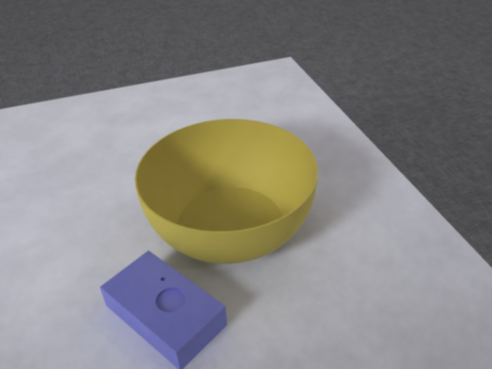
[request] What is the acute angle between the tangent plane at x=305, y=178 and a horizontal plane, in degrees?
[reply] 75°.
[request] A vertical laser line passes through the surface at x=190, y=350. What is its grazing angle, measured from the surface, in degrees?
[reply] 0°.
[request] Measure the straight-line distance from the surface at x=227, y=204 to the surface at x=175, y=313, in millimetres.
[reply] 199 mm.
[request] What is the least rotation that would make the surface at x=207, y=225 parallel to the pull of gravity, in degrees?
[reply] 90°.
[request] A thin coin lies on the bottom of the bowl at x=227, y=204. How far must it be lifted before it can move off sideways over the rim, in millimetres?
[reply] 89 mm.
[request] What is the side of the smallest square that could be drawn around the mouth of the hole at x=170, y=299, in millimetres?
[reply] 31 mm.
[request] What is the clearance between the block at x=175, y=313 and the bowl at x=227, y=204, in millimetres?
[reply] 18 mm.
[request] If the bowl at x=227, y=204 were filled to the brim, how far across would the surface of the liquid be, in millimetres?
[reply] 211 mm.
